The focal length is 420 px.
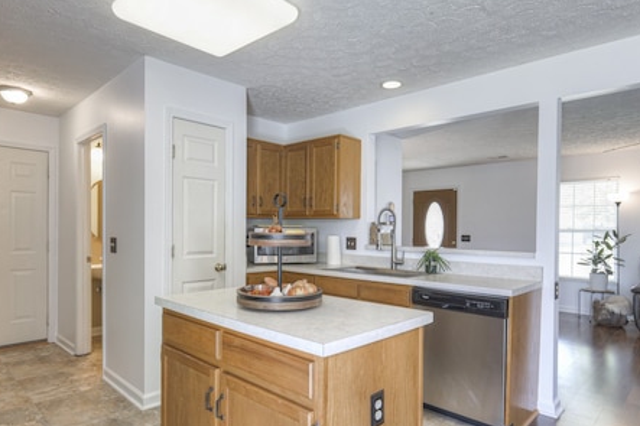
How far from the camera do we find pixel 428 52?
2866 millimetres

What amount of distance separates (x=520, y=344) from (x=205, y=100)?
281 centimetres

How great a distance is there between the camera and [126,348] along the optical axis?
3029mm

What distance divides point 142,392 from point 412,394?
207 centimetres

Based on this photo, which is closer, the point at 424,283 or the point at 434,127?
the point at 424,283

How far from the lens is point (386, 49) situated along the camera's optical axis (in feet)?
9.24

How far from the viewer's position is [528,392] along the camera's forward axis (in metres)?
2.81

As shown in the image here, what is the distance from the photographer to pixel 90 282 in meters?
4.02

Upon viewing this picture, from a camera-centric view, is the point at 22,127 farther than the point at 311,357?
Yes

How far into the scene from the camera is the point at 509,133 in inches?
199

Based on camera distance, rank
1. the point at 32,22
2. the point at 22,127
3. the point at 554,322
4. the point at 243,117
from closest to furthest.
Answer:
1. the point at 32,22
2. the point at 554,322
3. the point at 243,117
4. the point at 22,127

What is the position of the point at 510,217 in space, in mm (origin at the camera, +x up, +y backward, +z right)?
(-84, -6943, 3067)

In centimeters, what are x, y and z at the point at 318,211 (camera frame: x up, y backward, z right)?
(1, -407, -2)

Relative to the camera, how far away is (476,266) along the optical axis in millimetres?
3295

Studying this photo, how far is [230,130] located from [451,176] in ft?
17.0

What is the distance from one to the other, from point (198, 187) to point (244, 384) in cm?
202

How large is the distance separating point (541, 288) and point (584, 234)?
13.6 ft

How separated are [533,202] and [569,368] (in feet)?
11.4

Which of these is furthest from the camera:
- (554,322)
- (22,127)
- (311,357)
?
(22,127)

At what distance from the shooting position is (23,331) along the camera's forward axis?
4.17 m

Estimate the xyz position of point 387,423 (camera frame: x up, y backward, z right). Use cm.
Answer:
(-76, -148, 24)

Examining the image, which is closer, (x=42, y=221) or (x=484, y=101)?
(x=484, y=101)

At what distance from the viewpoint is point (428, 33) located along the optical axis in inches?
102
